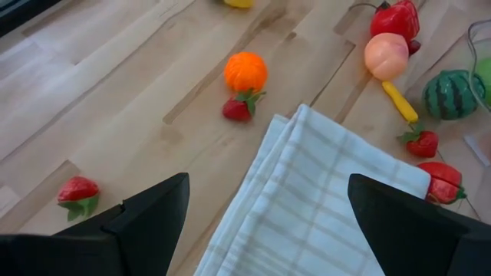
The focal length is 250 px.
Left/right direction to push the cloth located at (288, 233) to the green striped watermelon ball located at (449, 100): right.
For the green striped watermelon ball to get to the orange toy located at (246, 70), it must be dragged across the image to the left.
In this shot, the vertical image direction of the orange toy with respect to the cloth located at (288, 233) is up.
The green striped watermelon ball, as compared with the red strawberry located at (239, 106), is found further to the right in the image.
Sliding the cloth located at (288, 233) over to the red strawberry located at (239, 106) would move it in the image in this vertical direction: up.
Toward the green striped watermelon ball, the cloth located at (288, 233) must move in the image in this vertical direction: up.
